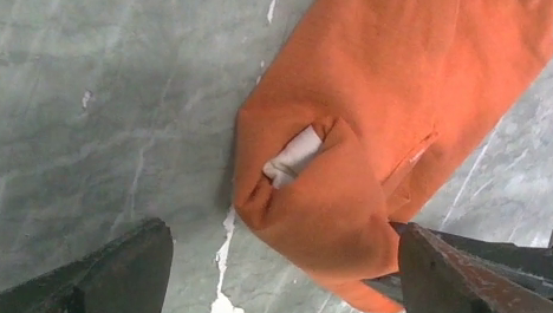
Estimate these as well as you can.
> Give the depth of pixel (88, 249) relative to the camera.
14.3 cm
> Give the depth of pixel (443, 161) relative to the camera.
20.6 cm
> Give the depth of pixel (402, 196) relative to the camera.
20.2 cm
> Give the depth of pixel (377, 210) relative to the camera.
17.5 cm
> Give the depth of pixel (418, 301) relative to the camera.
11.7 cm
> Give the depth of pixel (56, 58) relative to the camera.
12.1 cm
